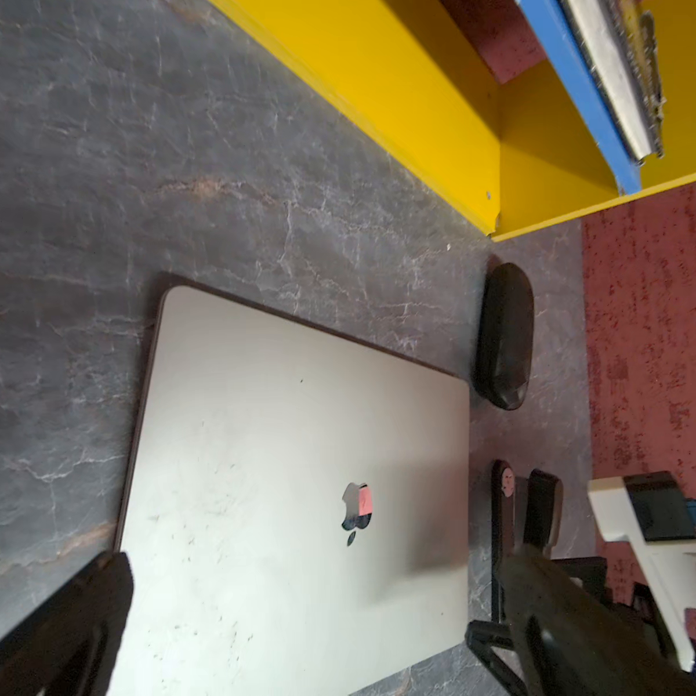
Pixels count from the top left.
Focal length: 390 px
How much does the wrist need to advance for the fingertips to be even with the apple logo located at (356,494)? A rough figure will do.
Approximately 14 centimeters
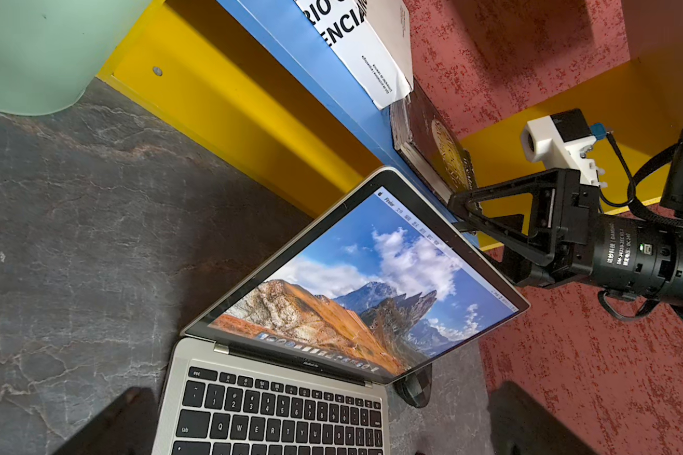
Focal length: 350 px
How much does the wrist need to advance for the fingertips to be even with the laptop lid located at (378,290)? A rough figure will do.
Approximately 17 centimeters
